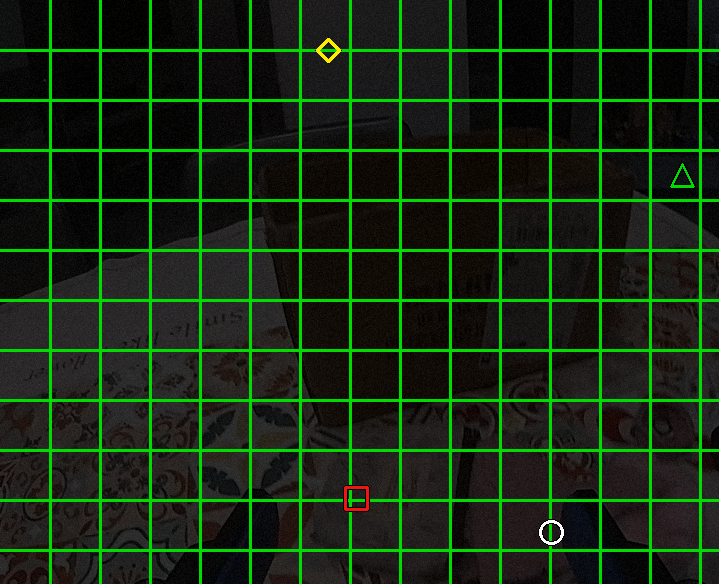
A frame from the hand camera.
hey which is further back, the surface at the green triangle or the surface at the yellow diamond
The surface at the green triangle
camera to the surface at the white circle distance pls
~17.9 centimetres
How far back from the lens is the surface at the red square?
~24.2 centimetres
